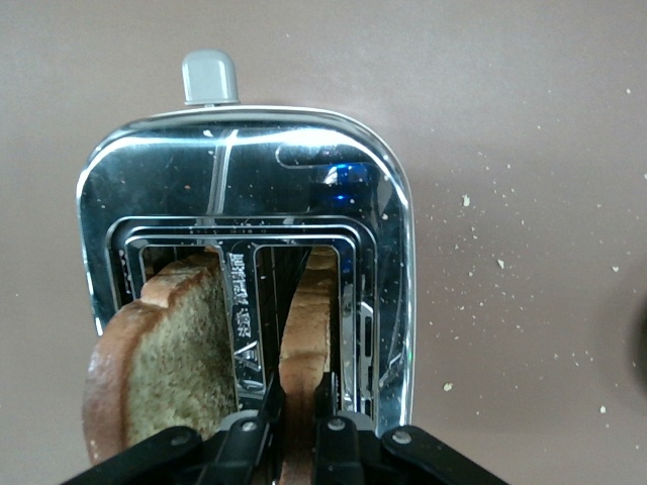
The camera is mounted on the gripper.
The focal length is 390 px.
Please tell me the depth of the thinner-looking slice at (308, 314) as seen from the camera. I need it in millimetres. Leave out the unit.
171

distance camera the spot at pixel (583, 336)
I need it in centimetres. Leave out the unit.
36.0

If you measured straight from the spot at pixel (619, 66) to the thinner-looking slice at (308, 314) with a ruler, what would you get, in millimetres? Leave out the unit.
311

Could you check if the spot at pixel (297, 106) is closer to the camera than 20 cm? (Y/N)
N.

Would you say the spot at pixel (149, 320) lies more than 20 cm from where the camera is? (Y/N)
N.

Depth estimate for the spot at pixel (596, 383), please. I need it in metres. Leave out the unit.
0.372

